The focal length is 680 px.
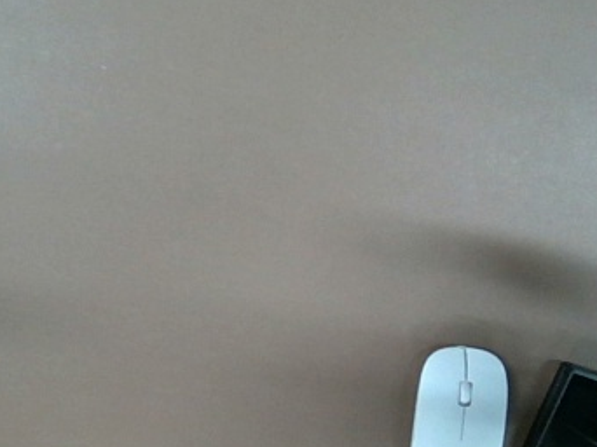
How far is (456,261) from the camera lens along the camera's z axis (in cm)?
43.7

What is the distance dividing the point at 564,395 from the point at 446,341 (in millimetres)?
81

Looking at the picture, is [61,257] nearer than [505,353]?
Yes

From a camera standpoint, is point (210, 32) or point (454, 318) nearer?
point (210, 32)

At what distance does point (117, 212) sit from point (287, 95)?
125 millimetres

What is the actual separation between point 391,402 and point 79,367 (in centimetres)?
20.6

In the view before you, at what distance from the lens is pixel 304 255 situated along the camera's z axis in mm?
428

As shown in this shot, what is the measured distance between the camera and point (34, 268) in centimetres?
41.3

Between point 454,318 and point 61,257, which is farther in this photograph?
point 454,318

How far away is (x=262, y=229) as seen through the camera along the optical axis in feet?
1.390

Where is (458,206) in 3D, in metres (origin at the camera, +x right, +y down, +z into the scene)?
(0.098, -0.009, 0.433)

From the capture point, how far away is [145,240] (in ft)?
1.370

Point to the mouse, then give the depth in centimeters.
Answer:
(459, 425), 42.3 centimeters

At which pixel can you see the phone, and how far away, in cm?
[578,440], 43.8 cm

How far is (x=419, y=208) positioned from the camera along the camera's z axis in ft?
1.415

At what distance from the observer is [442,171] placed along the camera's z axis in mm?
430

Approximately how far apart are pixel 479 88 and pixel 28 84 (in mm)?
269

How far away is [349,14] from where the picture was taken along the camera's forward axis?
41.6 cm

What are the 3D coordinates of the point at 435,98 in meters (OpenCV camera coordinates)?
(0.081, -0.073, 0.425)
